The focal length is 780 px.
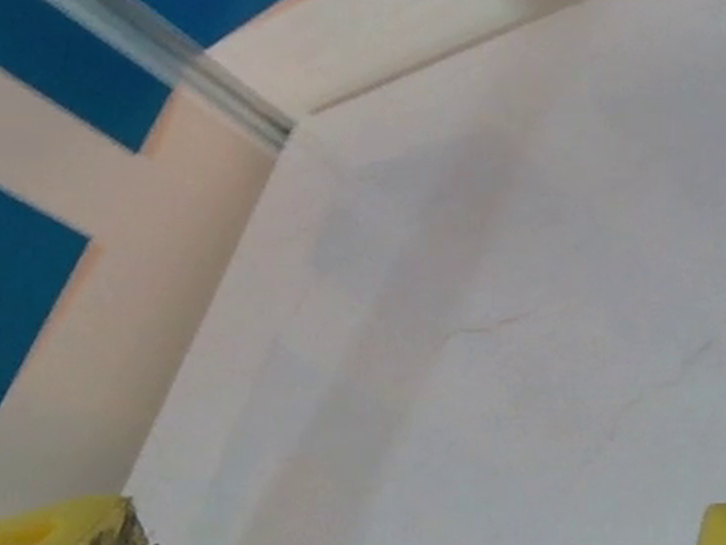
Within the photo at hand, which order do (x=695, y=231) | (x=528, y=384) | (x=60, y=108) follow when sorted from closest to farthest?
1. (x=695, y=231)
2. (x=528, y=384)
3. (x=60, y=108)

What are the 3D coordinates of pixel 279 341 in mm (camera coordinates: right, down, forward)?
(-74, 61, 708)

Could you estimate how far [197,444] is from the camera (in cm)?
72.8

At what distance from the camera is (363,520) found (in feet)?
1.642

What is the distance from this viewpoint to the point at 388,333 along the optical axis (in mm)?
584

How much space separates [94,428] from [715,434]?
67.4 cm

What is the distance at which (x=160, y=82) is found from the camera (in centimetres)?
92.7

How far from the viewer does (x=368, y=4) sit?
740 millimetres

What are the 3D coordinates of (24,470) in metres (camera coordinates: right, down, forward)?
(-0.337, 0.198, 0.802)

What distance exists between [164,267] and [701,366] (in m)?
0.669

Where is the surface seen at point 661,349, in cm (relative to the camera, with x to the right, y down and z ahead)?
(15.2, 3.9, 39.1)

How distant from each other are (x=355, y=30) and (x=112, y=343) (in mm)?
423

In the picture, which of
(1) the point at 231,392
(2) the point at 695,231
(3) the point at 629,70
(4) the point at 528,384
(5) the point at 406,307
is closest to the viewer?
(2) the point at 695,231

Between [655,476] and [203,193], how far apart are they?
27.54 inches

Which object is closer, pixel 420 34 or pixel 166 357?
pixel 420 34

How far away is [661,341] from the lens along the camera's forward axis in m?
0.394

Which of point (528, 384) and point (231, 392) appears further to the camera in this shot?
point (231, 392)

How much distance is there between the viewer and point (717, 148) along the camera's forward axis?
0.428m

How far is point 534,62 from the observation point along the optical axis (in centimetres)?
62.0

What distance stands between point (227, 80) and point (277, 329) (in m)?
0.370

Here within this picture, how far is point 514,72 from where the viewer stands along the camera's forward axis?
2.075 feet

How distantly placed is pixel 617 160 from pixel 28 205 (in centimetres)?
61.3

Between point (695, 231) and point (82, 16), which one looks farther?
point (82, 16)
